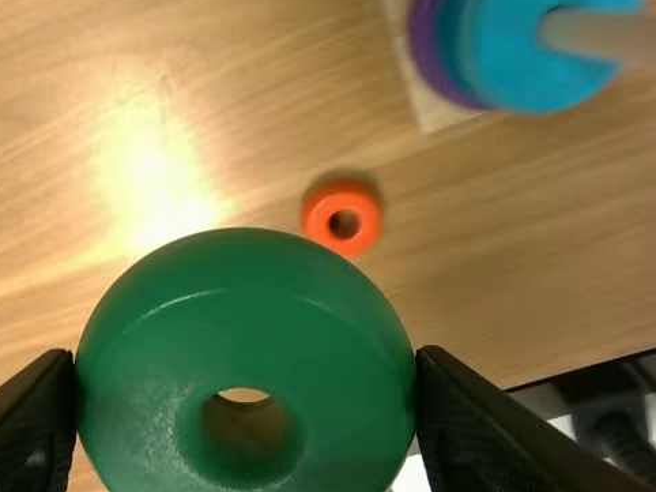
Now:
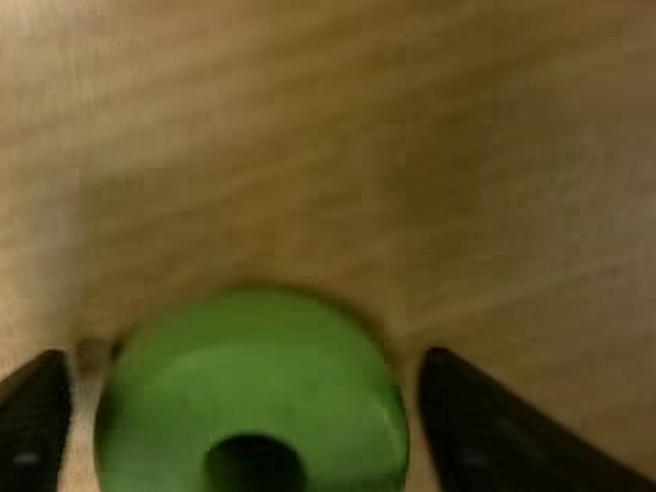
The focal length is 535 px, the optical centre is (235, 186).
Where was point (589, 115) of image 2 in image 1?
out of view
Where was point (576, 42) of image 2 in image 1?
out of view
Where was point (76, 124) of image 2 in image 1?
out of view
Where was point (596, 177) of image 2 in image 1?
out of view
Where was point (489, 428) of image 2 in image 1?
on the gripper
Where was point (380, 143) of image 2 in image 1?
out of view
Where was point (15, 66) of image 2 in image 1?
out of view
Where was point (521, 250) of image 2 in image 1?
out of view
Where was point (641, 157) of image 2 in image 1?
out of view
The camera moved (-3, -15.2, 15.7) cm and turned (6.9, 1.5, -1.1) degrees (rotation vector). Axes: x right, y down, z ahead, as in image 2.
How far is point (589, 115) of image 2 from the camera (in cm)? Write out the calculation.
Match in image 1: out of view, so can't triangulate
Estimated depth ~ 8.8 cm
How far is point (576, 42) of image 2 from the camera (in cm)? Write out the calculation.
Match in image 1: out of view, so can't triangulate
Estimated depth ~ 8.6 cm
